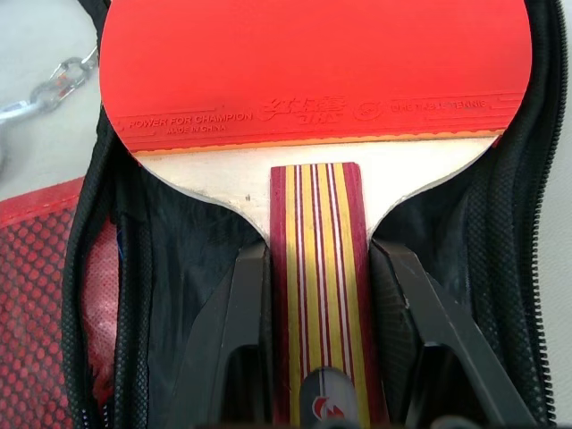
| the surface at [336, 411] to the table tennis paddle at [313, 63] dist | 9.4 cm |
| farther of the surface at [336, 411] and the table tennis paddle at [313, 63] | the table tennis paddle at [313, 63] |
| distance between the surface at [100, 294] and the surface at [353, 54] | 11.3 cm |
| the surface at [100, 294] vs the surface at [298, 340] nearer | the surface at [298, 340] |
